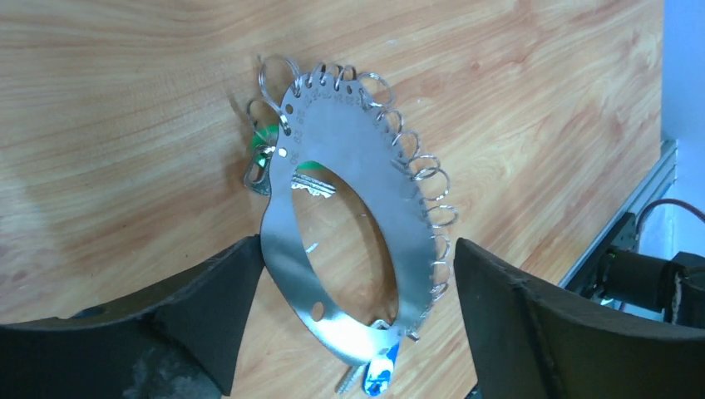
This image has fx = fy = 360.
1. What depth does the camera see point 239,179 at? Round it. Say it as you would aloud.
Seventeen centimetres
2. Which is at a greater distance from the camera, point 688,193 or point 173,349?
Point 688,193
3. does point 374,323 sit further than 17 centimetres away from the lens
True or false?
True
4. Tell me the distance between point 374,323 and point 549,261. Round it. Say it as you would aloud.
Twenty-four centimetres
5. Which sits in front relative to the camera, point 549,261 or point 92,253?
Point 92,253
